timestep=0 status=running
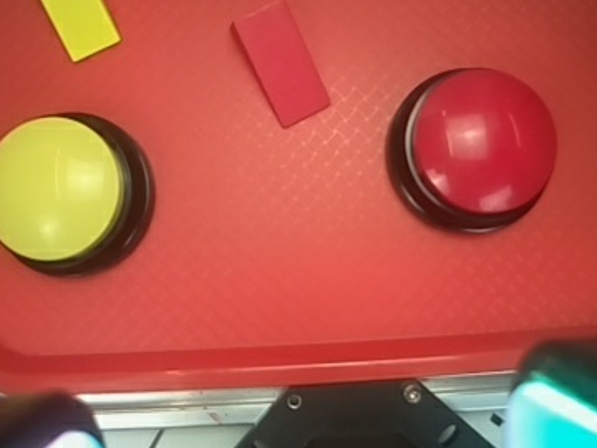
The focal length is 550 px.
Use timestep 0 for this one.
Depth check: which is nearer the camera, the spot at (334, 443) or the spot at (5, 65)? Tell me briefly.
The spot at (334, 443), it seems.

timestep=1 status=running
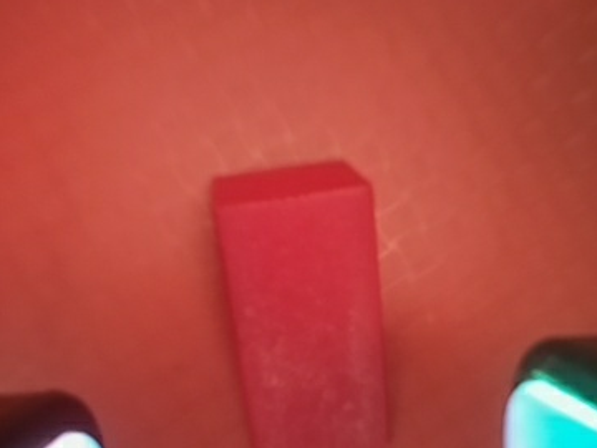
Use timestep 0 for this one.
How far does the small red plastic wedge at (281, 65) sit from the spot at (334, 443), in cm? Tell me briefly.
I'd say 19.6 cm.

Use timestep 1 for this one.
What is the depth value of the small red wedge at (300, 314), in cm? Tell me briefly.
Looks like 11.0 cm.

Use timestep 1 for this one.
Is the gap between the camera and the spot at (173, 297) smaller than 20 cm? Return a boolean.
true

